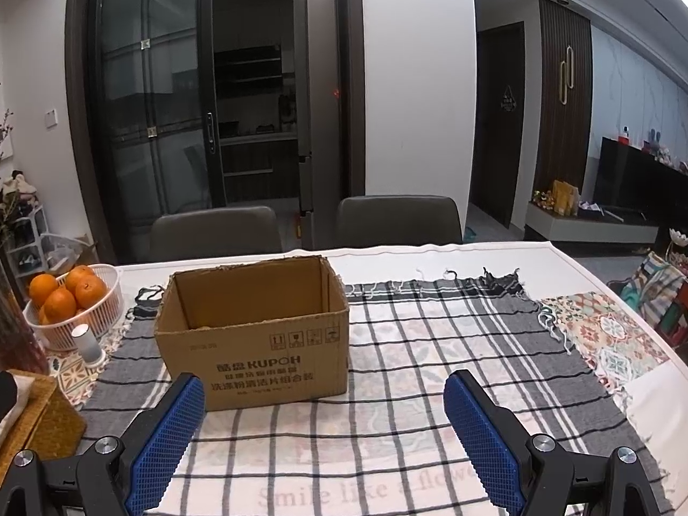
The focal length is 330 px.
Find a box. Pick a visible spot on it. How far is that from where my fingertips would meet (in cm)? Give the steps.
Where the fingertips would meet: pixel (325, 375), depth ≈ 12.9 cm
Box: pixel (253, 339), depth ≈ 36.8 cm
Forward = object depth - fingertip depth = 36.8 - 12.9 = 23.9 cm
Right of the fingertips ≈ -7.9 cm
Down from the fingertips ≈ 2.6 cm
Straight-line distance = sqrt(forward^2 + right^2 + down^2) = sqrt(23.9^2 + (-7.9)^2 + 2.6^2) = 25.3 cm
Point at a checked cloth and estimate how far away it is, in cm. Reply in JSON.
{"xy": [372, 452], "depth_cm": 37.0}
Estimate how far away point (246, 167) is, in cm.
332.8
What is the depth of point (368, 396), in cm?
44.8
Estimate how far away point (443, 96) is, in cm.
137.9
